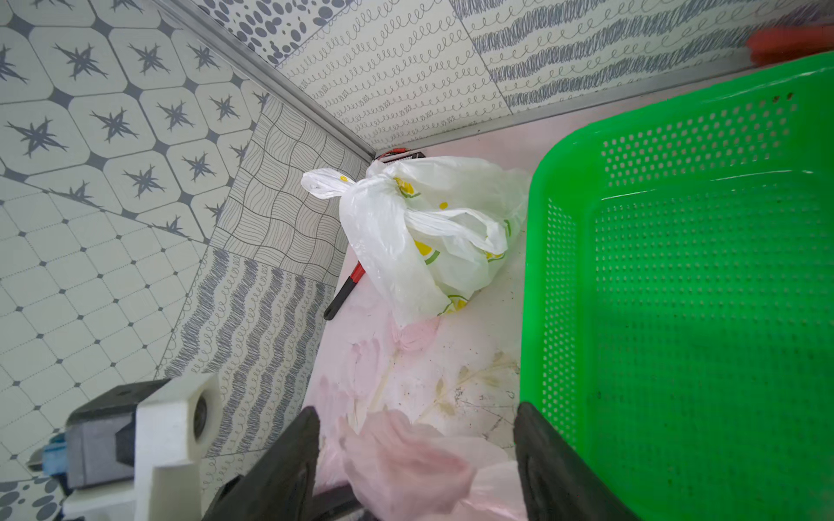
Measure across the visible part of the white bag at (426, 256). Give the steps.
Real span ≈ 20.3 cm
Edge pixels: (412, 159), (435, 316)
Span in pixels = sqrt((435 - 412)^2 + (316 - 159)^2) = 159 px
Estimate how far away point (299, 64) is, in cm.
54.6
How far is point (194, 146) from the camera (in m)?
0.51
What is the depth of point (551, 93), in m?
0.46
